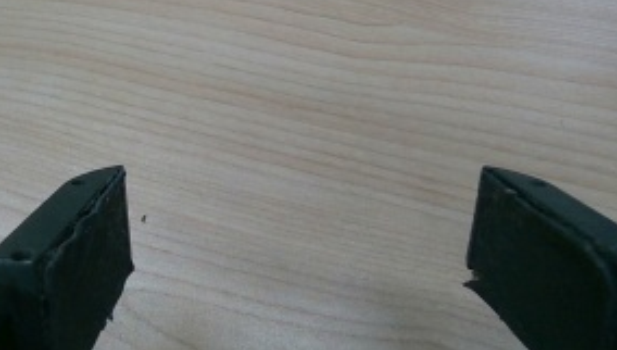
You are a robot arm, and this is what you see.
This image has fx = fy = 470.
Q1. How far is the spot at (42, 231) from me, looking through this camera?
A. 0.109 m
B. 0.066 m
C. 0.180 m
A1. B

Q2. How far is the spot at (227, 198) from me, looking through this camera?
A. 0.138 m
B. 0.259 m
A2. A

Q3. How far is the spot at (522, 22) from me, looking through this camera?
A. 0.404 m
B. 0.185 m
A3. B

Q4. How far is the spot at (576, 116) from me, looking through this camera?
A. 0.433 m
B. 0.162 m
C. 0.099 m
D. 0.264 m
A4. B

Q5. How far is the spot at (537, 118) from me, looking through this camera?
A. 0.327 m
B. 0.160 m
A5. B

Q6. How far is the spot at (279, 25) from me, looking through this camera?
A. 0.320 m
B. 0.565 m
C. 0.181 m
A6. C

